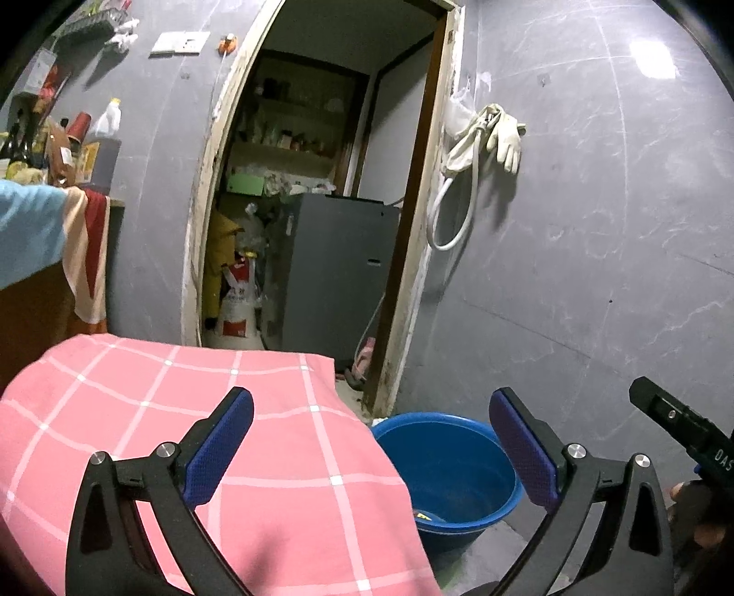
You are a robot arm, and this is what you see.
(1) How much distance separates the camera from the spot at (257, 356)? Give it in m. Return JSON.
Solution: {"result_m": 0.426}
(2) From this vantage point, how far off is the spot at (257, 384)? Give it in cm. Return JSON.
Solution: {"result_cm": 35.1}
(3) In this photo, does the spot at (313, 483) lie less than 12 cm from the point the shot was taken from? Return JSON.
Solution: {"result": false}
